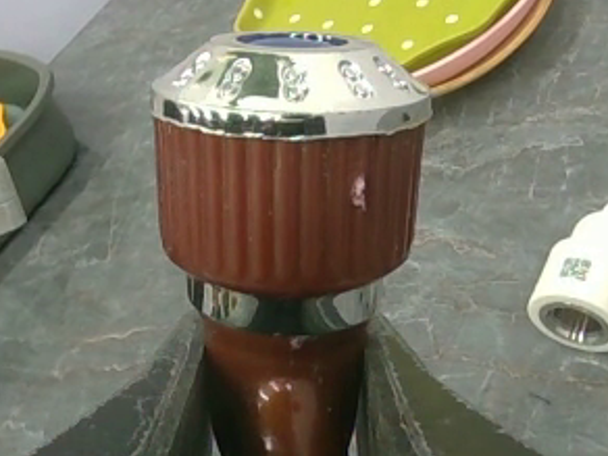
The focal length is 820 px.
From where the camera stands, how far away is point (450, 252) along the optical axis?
0.386 meters

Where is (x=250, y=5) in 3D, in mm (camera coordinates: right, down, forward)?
(-35, -145, 528)

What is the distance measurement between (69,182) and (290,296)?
0.510m

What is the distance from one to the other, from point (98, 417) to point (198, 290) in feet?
0.079

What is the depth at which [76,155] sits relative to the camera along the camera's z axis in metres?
0.607

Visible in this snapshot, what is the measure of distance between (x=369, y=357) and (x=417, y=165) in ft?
0.097

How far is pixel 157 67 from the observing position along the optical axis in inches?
25.40

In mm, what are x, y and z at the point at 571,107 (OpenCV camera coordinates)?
(137, -62, 416)

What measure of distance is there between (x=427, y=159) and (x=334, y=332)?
0.335m

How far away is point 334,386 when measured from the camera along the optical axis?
11.4cm

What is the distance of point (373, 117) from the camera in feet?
0.326

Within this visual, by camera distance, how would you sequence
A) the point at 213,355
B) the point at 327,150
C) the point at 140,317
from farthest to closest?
1. the point at 140,317
2. the point at 213,355
3. the point at 327,150

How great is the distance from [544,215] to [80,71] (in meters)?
0.465

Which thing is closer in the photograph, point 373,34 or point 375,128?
point 375,128

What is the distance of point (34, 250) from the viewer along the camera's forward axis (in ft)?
1.793

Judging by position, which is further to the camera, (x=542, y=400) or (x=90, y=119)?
(x=90, y=119)

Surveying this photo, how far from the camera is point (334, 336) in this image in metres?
0.112

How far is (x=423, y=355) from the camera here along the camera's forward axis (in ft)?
1.165

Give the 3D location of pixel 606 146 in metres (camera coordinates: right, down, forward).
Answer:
(0.144, -0.039, 0.387)

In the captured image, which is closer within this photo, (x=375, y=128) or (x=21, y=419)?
(x=375, y=128)

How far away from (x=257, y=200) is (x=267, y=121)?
10mm

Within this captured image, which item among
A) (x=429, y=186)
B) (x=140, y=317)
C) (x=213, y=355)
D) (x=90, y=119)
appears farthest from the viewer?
(x=90, y=119)

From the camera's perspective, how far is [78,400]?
0.431 meters
